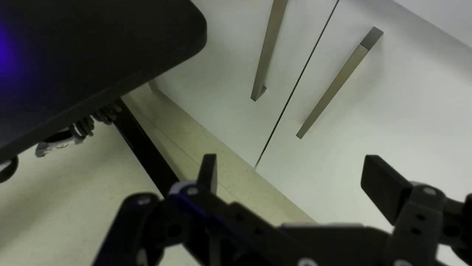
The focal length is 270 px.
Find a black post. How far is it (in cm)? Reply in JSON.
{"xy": [143, 147], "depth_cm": 107.3}
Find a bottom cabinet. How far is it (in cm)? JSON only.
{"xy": [405, 110], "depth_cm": 32.8}
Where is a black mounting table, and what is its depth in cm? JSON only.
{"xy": [111, 40], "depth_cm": 21.7}
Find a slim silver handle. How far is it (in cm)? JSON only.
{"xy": [331, 90], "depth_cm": 34.4}
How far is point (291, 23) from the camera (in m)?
0.35
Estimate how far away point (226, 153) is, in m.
1.11
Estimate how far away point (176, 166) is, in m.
1.08
